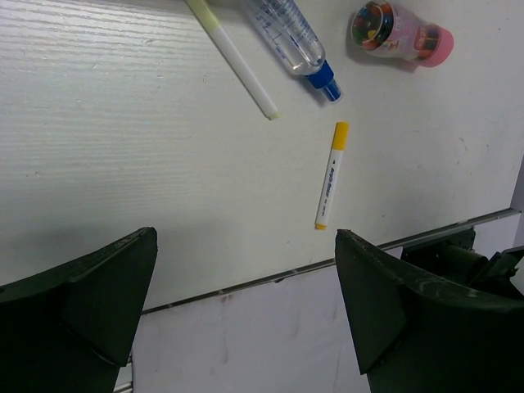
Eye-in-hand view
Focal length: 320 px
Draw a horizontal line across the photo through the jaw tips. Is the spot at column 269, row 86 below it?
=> no
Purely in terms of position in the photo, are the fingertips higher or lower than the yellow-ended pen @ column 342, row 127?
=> lower
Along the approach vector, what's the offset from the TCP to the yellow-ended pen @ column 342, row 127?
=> about 20.0 cm
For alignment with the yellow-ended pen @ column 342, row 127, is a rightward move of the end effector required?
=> yes
